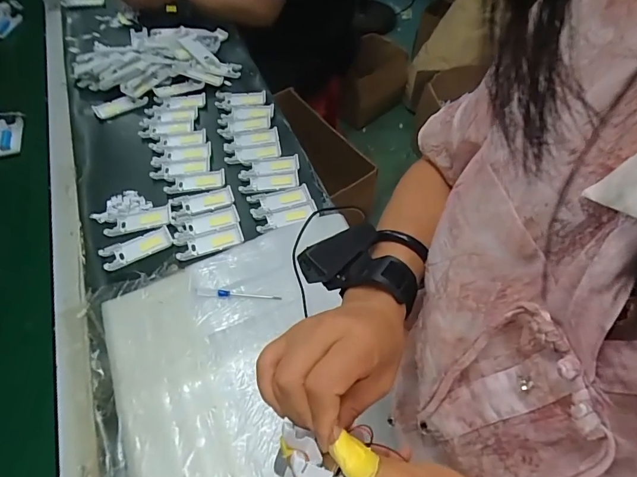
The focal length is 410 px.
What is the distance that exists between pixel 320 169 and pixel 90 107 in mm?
630

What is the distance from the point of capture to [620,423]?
0.193 m

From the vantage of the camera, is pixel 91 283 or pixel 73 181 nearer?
pixel 91 283

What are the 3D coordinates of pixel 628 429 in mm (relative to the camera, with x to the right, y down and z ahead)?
(144, 89, 190)

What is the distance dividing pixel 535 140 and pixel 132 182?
2.172ft

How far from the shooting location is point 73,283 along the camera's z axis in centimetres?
60.1

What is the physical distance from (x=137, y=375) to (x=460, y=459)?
1.325 ft

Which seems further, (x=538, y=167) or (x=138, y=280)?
(x=138, y=280)

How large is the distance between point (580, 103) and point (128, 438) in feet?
1.762

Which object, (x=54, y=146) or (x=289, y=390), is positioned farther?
(x=54, y=146)

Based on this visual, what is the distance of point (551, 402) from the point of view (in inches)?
9.04

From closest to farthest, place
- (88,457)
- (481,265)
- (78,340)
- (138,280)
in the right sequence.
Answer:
1. (481,265)
2. (88,457)
3. (78,340)
4. (138,280)

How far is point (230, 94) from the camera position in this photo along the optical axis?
0.859 m

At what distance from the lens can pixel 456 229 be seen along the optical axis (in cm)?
28.2

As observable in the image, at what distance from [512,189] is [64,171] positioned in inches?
29.18

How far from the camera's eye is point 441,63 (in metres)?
1.695

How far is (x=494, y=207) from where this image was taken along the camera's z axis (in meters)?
0.256

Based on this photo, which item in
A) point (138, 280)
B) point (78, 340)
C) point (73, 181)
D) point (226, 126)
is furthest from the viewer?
point (226, 126)

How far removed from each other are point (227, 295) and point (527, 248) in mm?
431

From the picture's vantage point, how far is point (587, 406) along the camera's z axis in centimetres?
20.0

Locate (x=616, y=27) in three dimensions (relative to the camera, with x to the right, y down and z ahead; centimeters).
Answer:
(15.3, -10.8, 21.0)

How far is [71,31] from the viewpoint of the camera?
0.984 meters

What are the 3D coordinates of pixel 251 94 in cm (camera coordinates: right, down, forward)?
(-14.0, -30.1, 85.6)
